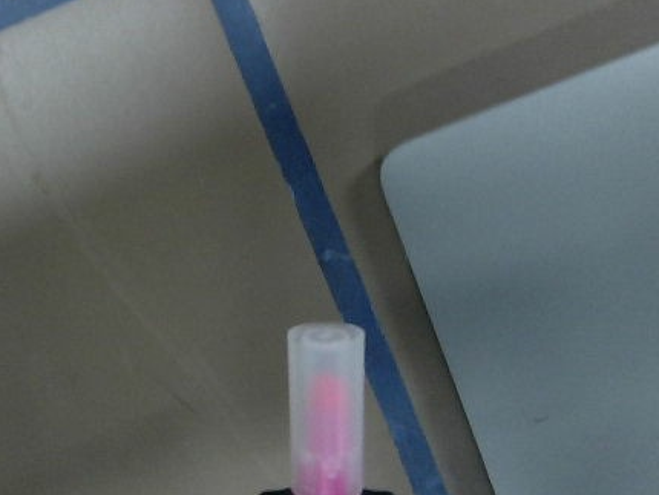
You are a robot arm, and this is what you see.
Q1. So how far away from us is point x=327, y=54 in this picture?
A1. around 21.1 centimetres

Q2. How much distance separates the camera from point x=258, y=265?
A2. around 21.9 centimetres

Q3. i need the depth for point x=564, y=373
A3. around 22.2 centimetres

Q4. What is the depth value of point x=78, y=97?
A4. around 20.8 centimetres

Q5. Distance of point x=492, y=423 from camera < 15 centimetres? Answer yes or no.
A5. no

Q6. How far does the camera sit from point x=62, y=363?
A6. around 21.9 centimetres

